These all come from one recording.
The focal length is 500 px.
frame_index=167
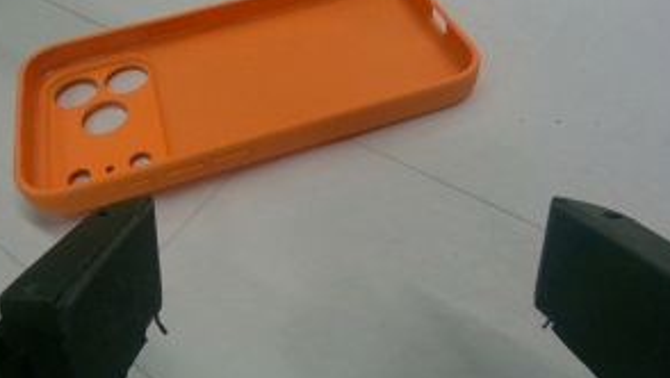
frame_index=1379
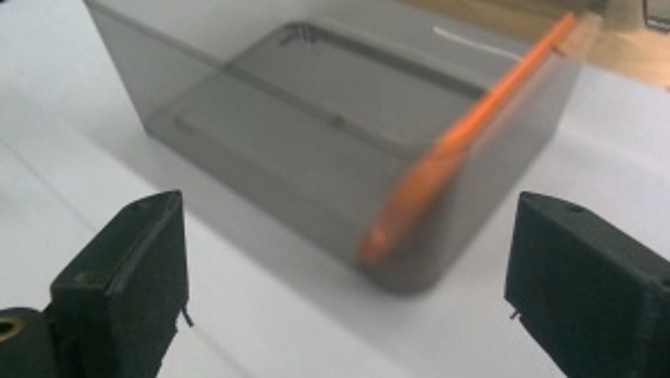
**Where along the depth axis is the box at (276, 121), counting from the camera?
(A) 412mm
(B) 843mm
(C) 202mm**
C

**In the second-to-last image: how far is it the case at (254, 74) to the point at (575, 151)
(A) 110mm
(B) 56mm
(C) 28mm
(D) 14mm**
A

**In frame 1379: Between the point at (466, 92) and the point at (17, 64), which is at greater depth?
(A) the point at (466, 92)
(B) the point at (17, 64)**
B

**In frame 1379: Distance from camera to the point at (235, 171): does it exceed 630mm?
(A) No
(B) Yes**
A

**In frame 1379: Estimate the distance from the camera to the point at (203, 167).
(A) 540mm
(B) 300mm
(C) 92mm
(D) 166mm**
B

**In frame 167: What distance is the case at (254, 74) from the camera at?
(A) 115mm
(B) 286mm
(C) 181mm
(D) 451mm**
C

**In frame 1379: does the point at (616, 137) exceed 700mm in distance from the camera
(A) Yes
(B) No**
B

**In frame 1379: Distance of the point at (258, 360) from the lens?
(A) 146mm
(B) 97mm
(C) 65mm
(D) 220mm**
D

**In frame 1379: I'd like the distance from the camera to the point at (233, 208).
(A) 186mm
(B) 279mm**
B

